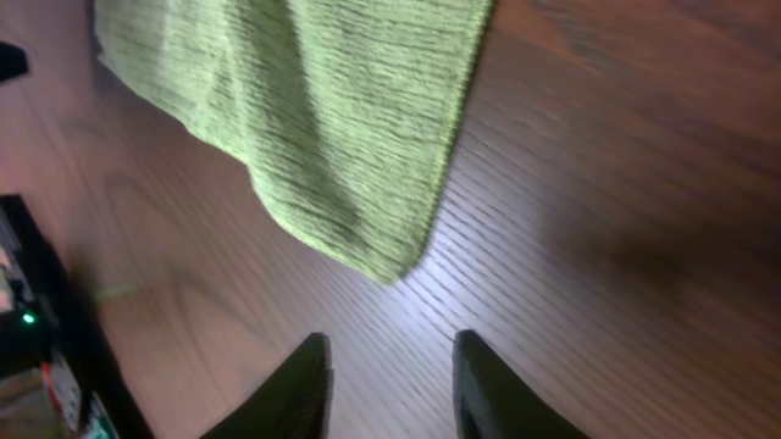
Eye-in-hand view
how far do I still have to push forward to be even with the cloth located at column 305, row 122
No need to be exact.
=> Around 4 in forward.
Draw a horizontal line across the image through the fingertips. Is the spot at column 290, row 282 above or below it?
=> In the image, the spot at column 290, row 282 is above the fingertips.
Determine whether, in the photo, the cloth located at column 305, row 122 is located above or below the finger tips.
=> The cloth located at column 305, row 122 appears above the finger tips in the photo.
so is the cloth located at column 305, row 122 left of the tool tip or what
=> yes
